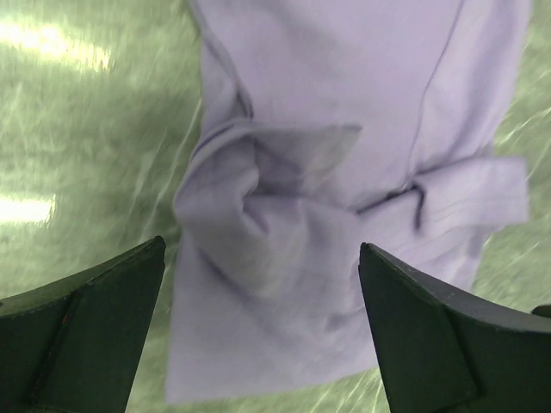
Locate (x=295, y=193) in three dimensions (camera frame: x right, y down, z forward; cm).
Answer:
(1.2, -0.9, 18.9)

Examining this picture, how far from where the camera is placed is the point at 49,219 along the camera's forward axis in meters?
0.161

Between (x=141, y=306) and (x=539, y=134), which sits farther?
(x=539, y=134)

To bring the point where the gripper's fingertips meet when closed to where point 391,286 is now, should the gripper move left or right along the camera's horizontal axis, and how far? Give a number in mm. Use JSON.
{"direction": "right", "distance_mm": 43}

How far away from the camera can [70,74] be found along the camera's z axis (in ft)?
0.485

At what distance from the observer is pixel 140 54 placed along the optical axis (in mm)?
157

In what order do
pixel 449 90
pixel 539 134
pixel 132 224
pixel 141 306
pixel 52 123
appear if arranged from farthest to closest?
pixel 539 134
pixel 449 90
pixel 132 224
pixel 52 123
pixel 141 306

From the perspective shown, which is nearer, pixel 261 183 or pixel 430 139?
pixel 261 183

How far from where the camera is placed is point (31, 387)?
0.229 ft

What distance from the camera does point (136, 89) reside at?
161mm

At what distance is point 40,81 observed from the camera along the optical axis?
14.4cm

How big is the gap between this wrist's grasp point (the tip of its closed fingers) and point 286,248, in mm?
23

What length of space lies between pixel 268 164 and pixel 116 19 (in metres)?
0.094

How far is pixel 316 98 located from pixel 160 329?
0.534ft

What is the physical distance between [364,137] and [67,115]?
0.529 feet

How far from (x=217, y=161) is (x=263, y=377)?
14.3 cm

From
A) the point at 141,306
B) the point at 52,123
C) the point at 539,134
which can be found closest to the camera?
the point at 141,306

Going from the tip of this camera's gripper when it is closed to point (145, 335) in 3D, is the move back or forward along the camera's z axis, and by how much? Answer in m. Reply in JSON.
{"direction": "back", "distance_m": 0.021}

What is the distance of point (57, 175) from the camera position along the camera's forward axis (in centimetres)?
15.7

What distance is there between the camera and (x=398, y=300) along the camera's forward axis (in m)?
0.102

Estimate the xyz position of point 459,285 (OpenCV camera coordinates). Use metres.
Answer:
(0.153, 0.063, 0.277)

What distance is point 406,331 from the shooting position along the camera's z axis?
0.312ft

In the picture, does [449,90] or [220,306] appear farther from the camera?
[449,90]

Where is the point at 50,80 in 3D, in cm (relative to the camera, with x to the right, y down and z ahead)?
(-9.8, -5.6, 14.6)

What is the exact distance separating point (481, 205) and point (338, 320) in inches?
5.17

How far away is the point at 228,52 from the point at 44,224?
0.120 m

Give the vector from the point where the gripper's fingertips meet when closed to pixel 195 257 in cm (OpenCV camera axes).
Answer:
(-3.5, 0.8, 2.9)
